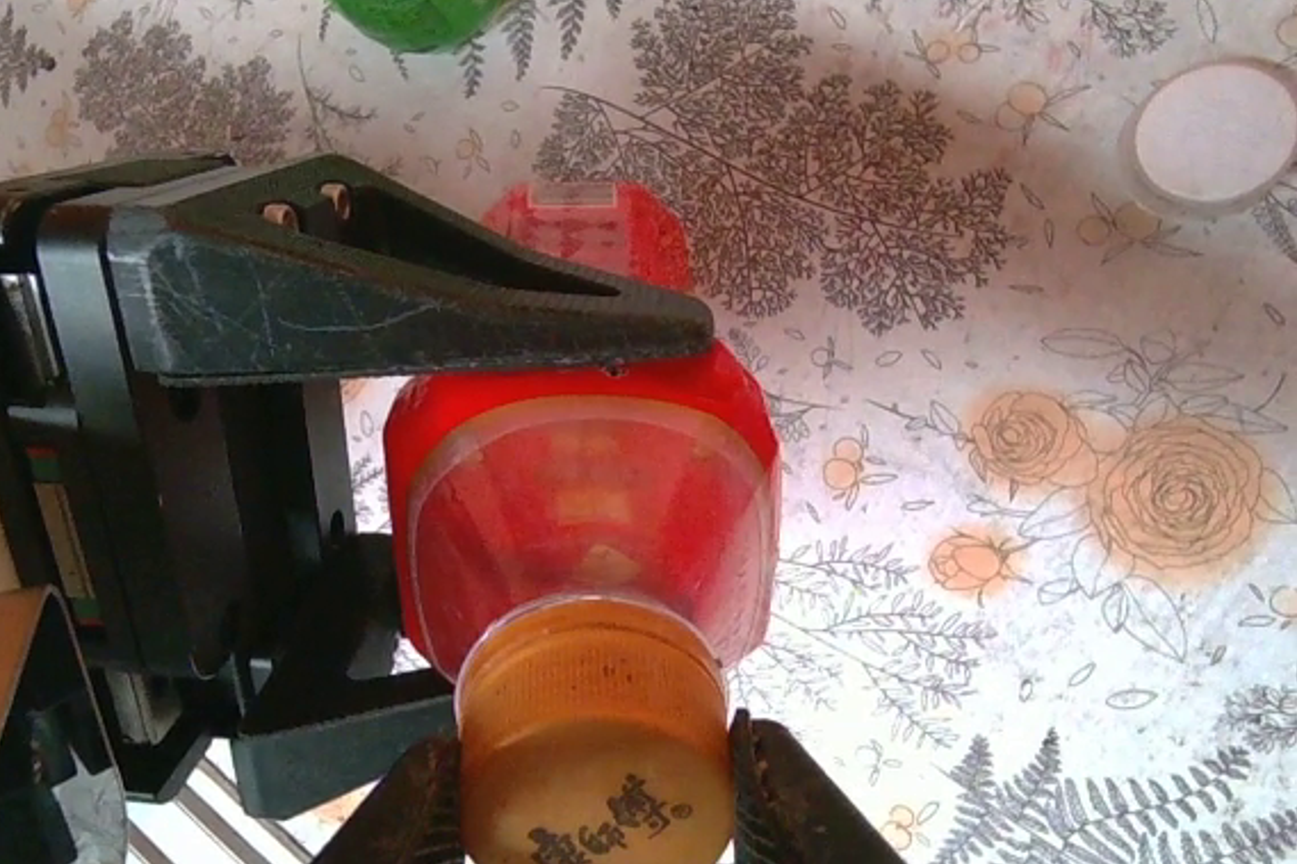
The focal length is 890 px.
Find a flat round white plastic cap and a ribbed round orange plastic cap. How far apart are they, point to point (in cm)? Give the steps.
Flat round white plastic cap: at (1213, 128), depth ≈ 24.1 cm
Ribbed round orange plastic cap: at (600, 796), depth ≈ 8.7 cm
Difference in the image plane ≈ 21.5 cm
Depth difference = 24.1 − 8.7 = 15.4 cm
Straight-line distance = √(difference in the image plane² + depth difference²) = √(21.5² + 15.4²) = 26.4 cm
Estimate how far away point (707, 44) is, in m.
0.290
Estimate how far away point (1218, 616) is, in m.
0.237
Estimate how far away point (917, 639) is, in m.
0.263
